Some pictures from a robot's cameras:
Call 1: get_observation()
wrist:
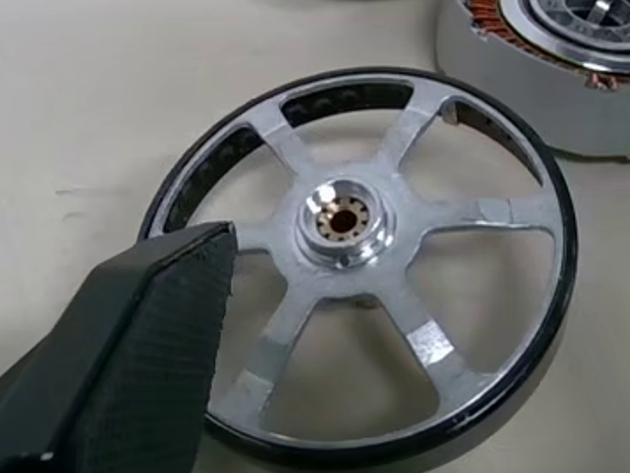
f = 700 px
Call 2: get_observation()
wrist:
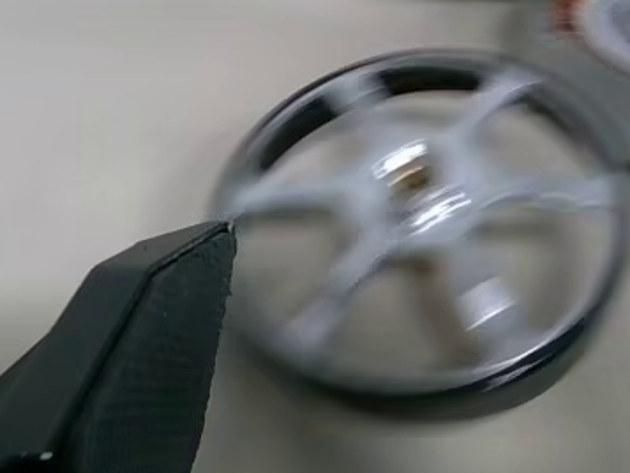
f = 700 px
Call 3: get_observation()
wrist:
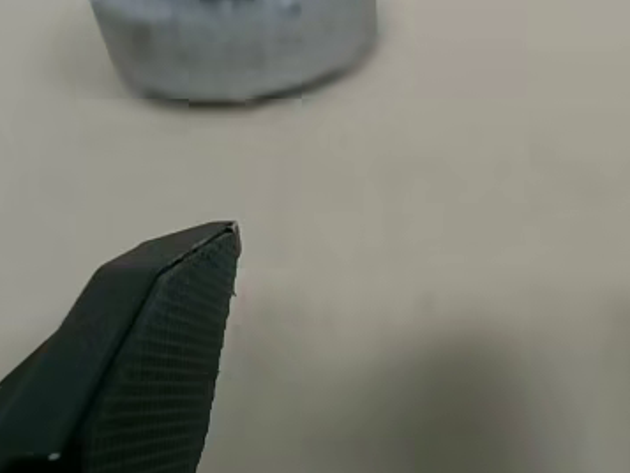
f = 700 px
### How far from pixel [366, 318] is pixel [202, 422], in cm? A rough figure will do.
5 centimetres

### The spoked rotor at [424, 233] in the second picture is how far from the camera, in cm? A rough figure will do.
13 centimetres

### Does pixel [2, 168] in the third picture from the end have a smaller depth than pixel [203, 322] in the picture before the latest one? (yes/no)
No

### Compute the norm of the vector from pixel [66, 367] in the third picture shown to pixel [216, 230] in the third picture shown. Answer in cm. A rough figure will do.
4 centimetres

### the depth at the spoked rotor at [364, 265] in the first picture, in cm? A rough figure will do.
12 centimetres

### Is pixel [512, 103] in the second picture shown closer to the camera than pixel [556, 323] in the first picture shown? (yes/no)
No

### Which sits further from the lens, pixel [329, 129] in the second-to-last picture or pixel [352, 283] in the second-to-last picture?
Pixel [329, 129] in the second-to-last picture

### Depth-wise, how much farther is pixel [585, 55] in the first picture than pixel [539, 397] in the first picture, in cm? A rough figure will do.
4 centimetres

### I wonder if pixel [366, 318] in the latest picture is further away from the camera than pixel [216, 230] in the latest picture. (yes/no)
Yes

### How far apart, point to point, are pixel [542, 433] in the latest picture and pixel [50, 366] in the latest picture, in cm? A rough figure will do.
8 centimetres

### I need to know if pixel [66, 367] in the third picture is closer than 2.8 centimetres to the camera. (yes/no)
No

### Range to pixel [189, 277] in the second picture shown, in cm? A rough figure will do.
9 centimetres

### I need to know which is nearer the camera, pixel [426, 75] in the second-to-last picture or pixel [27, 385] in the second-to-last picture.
Pixel [27, 385] in the second-to-last picture

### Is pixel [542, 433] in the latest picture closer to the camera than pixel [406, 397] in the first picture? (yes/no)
Yes

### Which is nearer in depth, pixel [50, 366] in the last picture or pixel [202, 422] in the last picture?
Pixel [50, 366] in the last picture

